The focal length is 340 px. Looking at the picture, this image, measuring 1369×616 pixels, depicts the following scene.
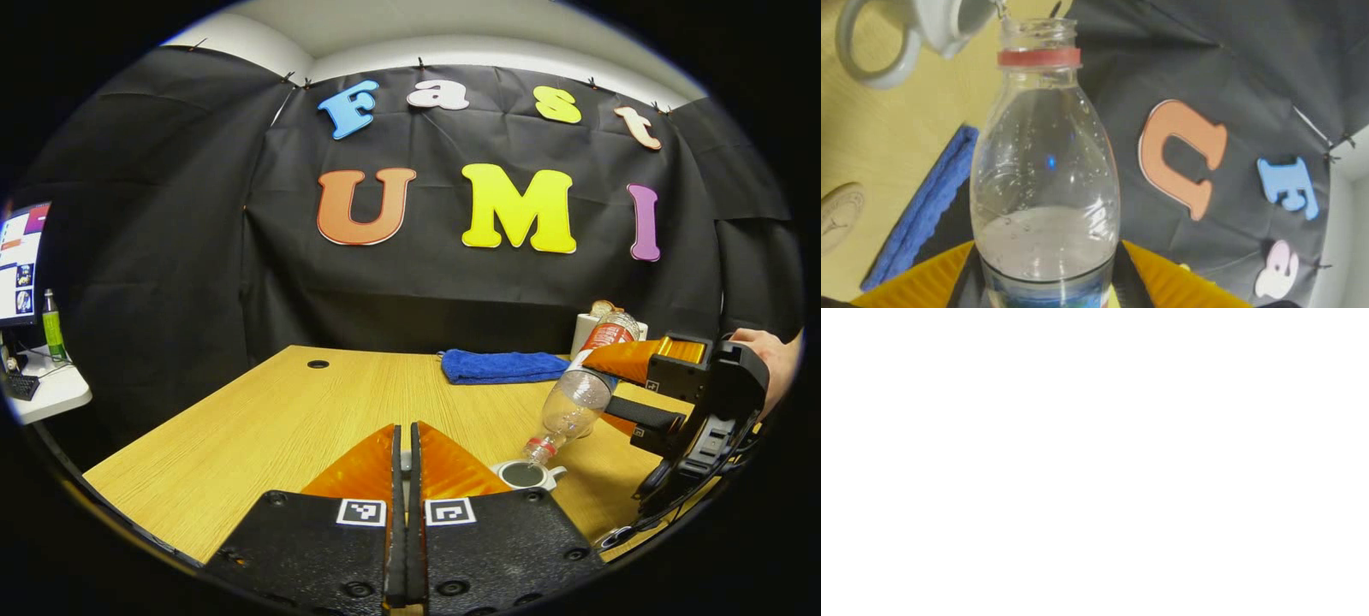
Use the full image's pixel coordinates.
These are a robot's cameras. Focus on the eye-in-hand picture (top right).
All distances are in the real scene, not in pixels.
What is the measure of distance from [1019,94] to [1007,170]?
2.9 cm

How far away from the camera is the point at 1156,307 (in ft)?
0.312

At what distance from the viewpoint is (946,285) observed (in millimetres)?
100

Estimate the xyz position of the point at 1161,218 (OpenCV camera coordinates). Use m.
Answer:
(0.170, 0.191, 0.817)

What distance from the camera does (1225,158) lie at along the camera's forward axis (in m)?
0.989

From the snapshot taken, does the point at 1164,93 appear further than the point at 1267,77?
No

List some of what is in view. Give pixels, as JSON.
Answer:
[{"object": "water bottle", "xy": [1044, 209]}]

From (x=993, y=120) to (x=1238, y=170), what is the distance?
103.8 cm

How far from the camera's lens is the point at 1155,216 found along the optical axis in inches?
31.93

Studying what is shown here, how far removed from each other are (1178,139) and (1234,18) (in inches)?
20.66

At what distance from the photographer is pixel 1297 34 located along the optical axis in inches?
34.32

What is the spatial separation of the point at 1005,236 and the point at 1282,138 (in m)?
1.355

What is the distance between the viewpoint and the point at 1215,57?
109.8cm

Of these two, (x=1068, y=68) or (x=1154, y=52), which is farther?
(x=1154, y=52)

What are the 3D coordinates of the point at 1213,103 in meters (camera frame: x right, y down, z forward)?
(0.401, -0.175, 1.029)

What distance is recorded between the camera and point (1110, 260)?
124mm

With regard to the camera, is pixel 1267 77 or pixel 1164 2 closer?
pixel 1164 2

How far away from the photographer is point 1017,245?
0.107m
